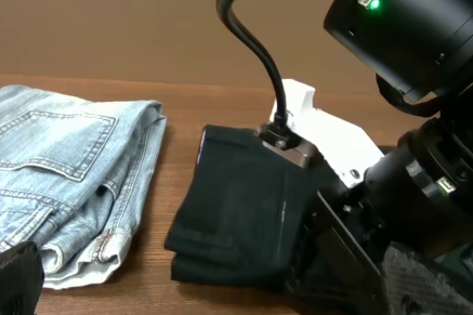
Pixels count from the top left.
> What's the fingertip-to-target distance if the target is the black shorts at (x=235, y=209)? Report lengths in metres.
Distance is 0.241 metres.
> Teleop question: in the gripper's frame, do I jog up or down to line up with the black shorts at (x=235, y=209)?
It's down.
